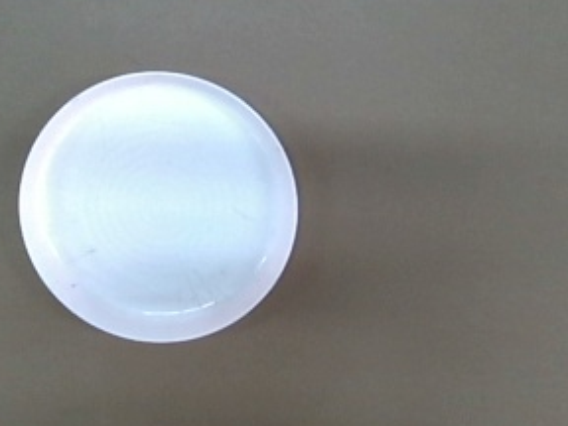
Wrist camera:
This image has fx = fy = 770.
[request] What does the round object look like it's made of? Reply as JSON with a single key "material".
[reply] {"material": "plastic"}
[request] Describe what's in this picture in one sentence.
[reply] A shiny white round dish sits on the left side of a plain brownish-grey surface, with nothing else around it.
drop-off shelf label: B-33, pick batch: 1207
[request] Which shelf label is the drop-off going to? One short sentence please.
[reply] The drop-off goes to shelf B-33.
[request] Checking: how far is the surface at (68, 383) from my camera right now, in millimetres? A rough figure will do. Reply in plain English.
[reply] Its depth is about 543 mm.
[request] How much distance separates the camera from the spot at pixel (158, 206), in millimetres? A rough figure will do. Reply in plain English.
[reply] 514 mm or so.
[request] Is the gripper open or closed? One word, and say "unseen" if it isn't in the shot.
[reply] Unseen
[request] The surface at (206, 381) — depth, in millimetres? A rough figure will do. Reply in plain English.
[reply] Roughly 549 mm from the viewpoint.
